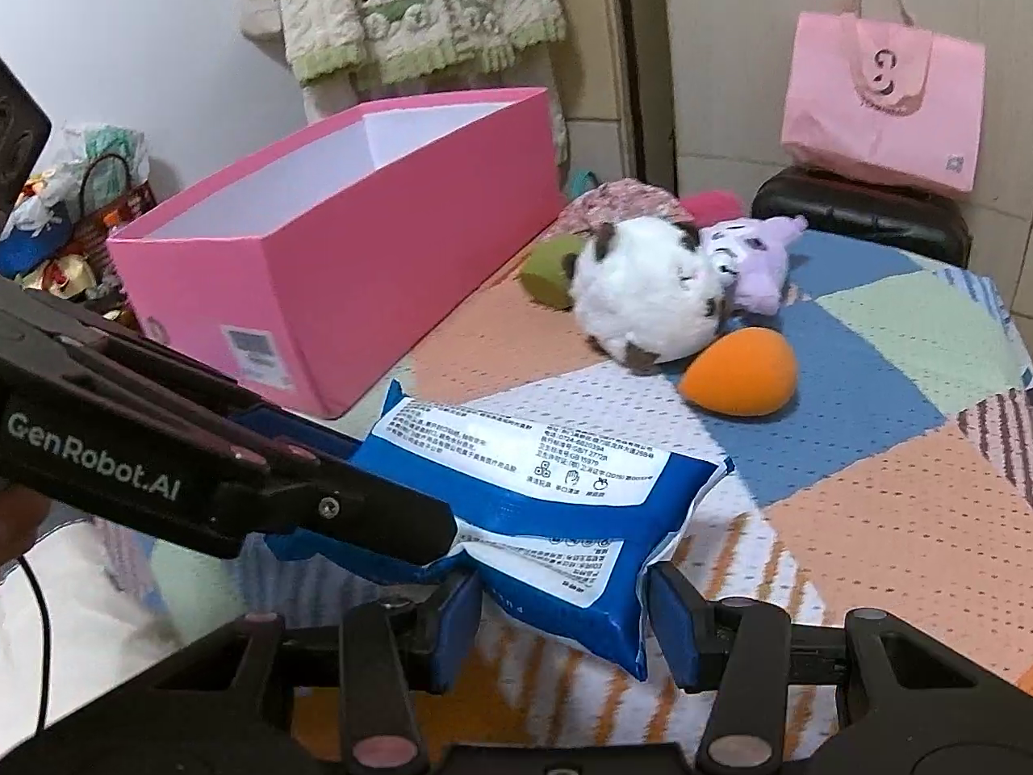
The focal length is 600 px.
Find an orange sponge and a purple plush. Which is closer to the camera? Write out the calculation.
Orange sponge: pixel (747, 373), depth ≈ 25.5 cm
Purple plush: pixel (747, 253), depth ≈ 32.5 cm
Comparison: 25.5 < 32.5
Closer to the camera: orange sponge
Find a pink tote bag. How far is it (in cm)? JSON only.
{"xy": [882, 99], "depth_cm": 70.8}
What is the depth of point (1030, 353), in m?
0.92
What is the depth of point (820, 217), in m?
0.81
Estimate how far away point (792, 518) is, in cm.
22.7
